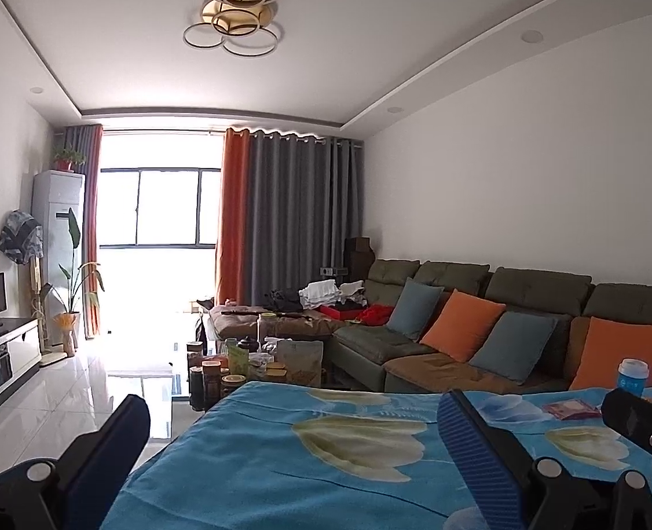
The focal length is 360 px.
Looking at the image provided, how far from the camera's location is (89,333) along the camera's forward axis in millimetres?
2957

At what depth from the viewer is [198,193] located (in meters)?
3.753

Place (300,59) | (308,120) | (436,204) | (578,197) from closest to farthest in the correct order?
(578,197) → (300,59) → (436,204) → (308,120)

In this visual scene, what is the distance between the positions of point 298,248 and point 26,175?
292.4 centimetres

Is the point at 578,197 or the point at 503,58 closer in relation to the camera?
the point at 578,197

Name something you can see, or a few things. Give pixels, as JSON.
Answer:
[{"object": "cup", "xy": [634, 377]}]

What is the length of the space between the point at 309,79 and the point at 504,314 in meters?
2.248

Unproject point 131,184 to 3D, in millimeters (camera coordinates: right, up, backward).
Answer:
(-2132, 936, -3472)

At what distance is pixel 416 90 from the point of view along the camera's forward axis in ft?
8.673

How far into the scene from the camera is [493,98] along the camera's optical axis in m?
2.138

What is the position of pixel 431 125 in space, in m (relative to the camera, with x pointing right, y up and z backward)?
(0.934, 1.220, -2.858)

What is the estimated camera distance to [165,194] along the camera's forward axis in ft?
11.883

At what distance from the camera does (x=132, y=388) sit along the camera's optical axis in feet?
6.760

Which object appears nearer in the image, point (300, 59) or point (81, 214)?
point (300, 59)

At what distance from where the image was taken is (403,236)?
3247 mm

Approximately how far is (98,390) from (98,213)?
2200 mm

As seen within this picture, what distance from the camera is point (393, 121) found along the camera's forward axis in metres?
3.404

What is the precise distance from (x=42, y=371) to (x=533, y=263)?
11.543ft
